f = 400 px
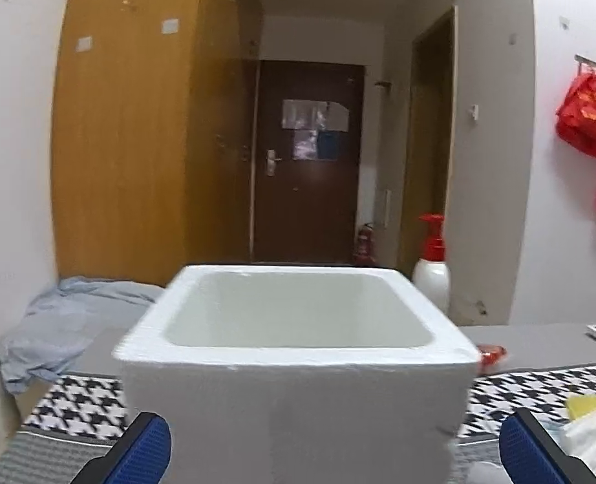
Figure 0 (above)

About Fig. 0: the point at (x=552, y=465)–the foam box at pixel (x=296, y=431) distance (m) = 0.13
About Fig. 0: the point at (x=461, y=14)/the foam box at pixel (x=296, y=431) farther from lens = point at (x=461, y=14)
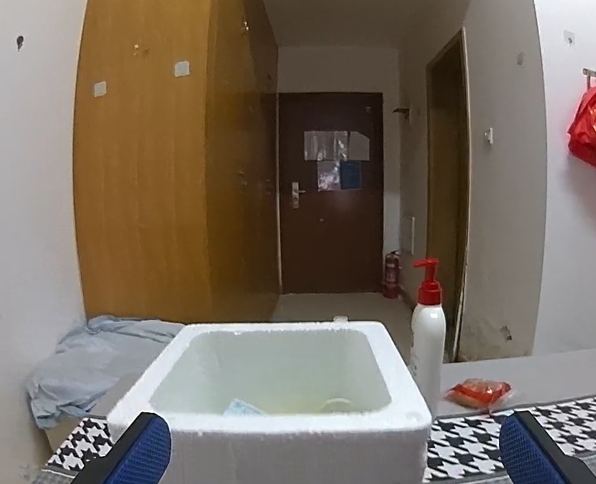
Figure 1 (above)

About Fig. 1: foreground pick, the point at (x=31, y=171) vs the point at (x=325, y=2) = point at (x=31, y=171)
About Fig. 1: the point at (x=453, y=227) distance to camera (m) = 2.80
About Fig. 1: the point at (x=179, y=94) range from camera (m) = 1.41
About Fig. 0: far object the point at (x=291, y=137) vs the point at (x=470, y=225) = point at (x=291, y=137)
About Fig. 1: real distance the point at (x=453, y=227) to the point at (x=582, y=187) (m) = 1.55
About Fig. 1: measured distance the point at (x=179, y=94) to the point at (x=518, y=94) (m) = 1.38
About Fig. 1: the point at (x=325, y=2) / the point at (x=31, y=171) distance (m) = 2.56
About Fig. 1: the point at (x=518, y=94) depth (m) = 1.45
